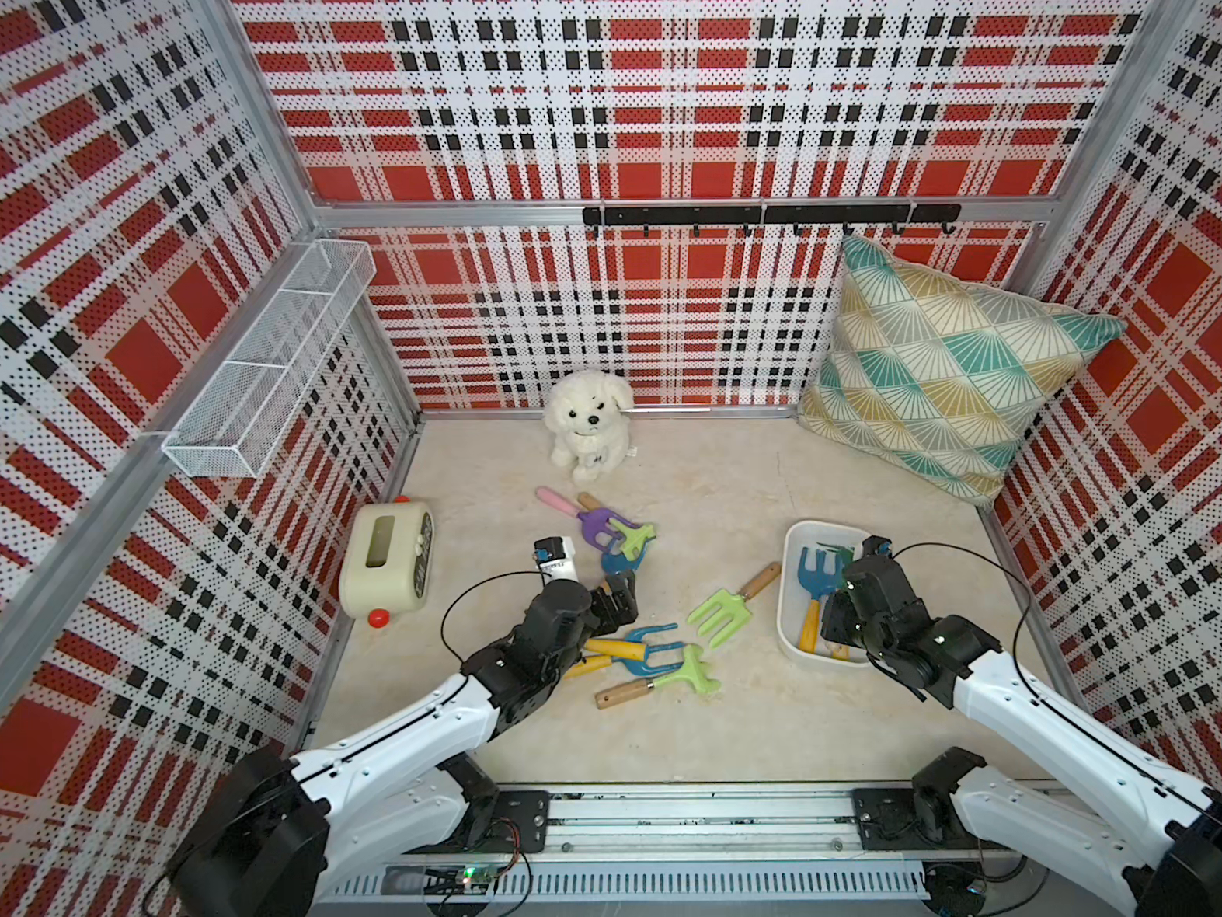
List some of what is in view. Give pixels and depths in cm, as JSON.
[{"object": "white plush dog toy", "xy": [586, 412], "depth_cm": 99.0}, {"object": "purple rake pink handle", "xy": [599, 530], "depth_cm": 102.8}, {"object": "teal yellow patterned pillow", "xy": [931, 378], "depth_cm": 93.7}]
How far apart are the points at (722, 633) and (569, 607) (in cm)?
37.3
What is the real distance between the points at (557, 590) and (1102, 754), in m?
0.517
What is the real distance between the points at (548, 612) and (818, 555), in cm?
54.9
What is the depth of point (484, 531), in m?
1.051
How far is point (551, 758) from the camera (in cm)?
81.5
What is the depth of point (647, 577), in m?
0.990
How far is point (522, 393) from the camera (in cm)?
126.5
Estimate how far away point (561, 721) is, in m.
0.836
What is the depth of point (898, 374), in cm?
96.6
